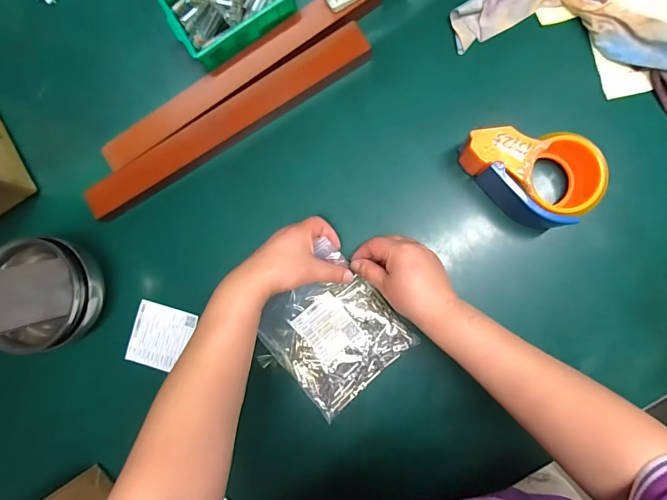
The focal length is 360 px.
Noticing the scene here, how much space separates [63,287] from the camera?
0.43 meters

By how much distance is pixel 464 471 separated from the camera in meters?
0.42

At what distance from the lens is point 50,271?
440mm

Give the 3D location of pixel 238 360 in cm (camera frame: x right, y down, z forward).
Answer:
(-8.1, 9.5, 31.0)

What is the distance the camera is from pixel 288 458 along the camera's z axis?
0.44m

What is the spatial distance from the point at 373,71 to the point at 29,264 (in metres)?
0.48

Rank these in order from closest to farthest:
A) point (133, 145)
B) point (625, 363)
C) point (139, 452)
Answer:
point (139, 452) < point (625, 363) < point (133, 145)

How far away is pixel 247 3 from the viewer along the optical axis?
428 mm

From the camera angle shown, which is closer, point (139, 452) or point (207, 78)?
point (139, 452)

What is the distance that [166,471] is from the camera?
0.25m

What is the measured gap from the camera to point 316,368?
16.93 inches

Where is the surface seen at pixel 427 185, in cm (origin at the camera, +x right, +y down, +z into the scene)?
(11.6, -8.0, 44.7)

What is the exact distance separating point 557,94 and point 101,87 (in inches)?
23.15

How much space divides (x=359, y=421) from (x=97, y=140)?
0.50 meters

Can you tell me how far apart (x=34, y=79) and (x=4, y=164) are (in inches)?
5.18

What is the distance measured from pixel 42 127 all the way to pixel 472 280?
59.9 centimetres

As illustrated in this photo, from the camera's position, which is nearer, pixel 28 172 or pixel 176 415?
pixel 176 415

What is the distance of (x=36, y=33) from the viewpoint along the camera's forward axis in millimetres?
498

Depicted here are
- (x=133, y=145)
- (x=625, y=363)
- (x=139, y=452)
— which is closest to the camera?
(x=139, y=452)

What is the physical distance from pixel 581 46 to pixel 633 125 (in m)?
0.11

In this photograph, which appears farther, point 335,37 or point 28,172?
point 28,172

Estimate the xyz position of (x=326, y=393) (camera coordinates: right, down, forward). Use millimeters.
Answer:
(-8, 169, 429)

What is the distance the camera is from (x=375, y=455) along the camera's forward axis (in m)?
0.43
